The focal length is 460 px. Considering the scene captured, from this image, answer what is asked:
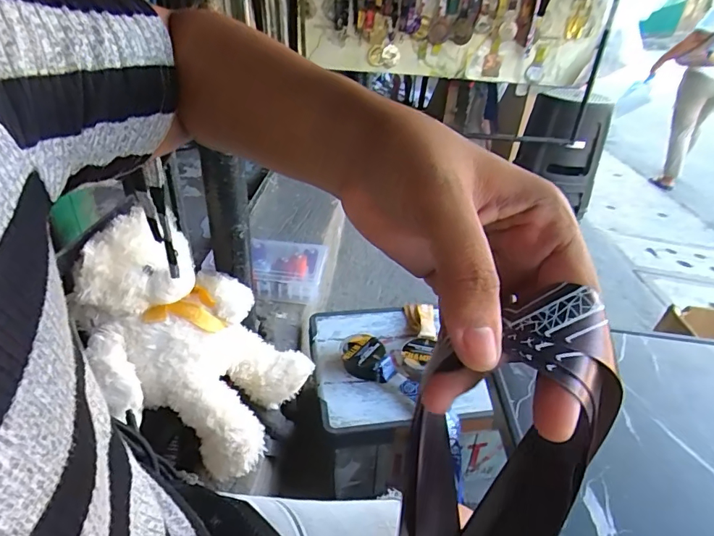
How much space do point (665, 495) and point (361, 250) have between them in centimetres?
116.8

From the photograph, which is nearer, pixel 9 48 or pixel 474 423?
pixel 9 48

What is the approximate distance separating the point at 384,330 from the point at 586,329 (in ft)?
2.364

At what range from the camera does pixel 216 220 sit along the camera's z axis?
631 mm

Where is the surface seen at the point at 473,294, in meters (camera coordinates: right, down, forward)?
(0.035, 0.008, 0.138)

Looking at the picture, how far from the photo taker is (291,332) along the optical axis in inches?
34.40

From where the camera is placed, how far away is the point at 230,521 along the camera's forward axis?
0.343 m

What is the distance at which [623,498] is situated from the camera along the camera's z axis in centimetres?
26.1

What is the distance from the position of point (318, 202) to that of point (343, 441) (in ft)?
2.570

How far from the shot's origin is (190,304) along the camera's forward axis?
0.590 metres

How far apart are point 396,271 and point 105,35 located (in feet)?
3.716

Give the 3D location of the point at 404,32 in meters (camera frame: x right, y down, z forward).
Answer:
(0.168, -0.834, 1.620)

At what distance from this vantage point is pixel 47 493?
0.476 ft

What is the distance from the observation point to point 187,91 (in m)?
0.294

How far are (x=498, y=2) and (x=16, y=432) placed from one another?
5.360 ft

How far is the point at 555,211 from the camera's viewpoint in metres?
0.162

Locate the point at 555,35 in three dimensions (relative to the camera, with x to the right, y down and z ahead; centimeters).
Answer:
(63.5, -74.6, 146.8)

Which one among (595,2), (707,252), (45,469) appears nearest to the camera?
(45,469)

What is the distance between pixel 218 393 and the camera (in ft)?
1.918

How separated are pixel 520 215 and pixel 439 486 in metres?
0.148

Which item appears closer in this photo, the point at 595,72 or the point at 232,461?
the point at 232,461

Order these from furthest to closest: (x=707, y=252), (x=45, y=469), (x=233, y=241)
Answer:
(x=707, y=252)
(x=233, y=241)
(x=45, y=469)
